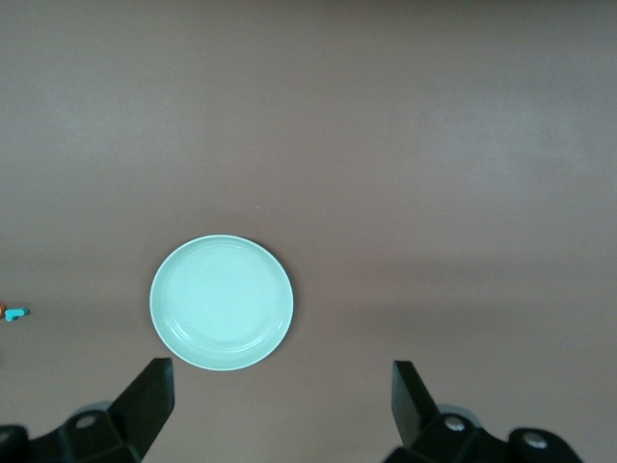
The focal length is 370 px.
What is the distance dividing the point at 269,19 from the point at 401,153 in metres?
0.26

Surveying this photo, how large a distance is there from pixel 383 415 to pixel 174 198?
0.46m

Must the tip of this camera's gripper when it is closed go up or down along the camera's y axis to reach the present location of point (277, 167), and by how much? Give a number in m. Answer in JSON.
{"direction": "up", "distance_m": 0.152}

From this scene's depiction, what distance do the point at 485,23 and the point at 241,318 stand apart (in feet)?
1.79

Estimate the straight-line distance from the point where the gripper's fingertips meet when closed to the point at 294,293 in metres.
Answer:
0.39

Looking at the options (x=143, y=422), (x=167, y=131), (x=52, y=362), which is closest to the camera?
(x=143, y=422)

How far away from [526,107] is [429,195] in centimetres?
18.9

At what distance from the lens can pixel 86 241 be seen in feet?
1.72

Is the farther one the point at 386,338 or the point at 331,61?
the point at 386,338

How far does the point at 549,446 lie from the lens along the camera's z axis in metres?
0.09

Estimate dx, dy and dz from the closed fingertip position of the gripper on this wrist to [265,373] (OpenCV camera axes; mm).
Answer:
(-58, 156, 406)

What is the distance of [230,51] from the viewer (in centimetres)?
50.0

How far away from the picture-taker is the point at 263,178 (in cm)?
52.6

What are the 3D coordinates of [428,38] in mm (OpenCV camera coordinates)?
(163, -271, 514)

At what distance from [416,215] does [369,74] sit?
210 mm

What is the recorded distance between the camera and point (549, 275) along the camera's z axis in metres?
0.57

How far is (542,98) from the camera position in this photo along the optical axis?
536 millimetres

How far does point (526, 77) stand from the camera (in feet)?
1.74

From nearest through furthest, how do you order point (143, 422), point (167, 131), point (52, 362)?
point (143, 422) → point (167, 131) → point (52, 362)

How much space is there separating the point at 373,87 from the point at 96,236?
0.44m

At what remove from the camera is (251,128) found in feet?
1.69

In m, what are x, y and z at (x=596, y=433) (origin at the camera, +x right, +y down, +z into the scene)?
(0.479, 0.336, 0.622)

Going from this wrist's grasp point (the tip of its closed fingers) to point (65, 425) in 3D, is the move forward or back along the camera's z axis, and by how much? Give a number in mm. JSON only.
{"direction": "back", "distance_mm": 60}

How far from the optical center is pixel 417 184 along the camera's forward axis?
0.54 m

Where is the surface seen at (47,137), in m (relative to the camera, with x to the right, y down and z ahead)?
(-0.356, -0.129, 0.499)

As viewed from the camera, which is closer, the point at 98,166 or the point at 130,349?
the point at 98,166
